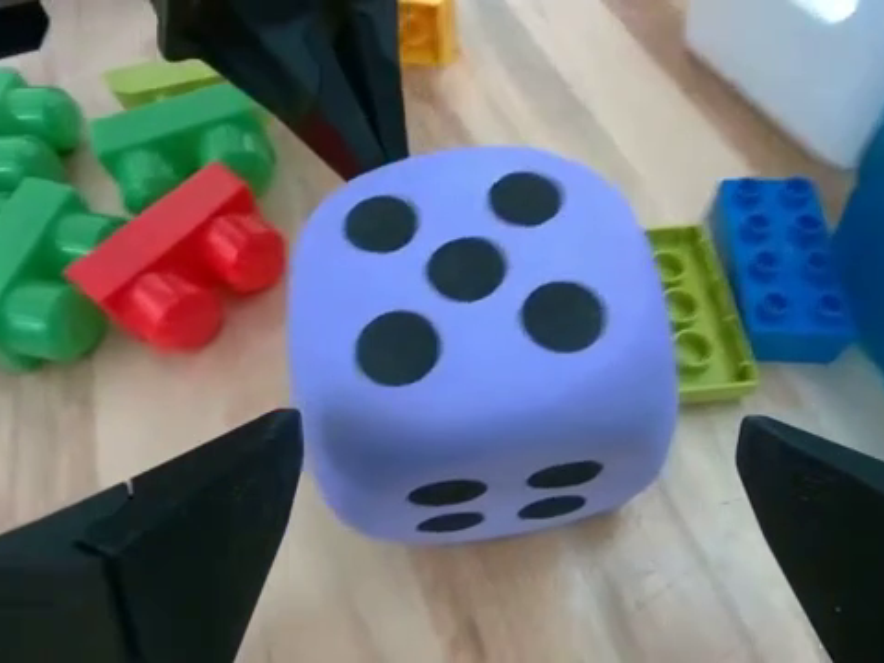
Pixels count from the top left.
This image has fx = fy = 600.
**Whether the long green brick located at (x=157, y=140) is to the gripper's right. Return a boolean.**
False

**Where is the long green brick located at (x=157, y=140) vertically relative to where my hand is pointing, in the wrist camera image? Use cm.**
Up 4 cm

**Is the purple die less than 4 cm from the gripper's fingertips? Return a boolean.**
True

**What's the z-distance of the long green brick located at (x=157, y=140) from the camera? Use cm.**
23 cm

**lateral offset of the small green brick located at (x=713, y=352) from the gripper fingers? Use cm.**
Right 7 cm

**Can you tell how far the small green brick located at (x=713, y=352) is from the camera? Use cm.**
19 cm

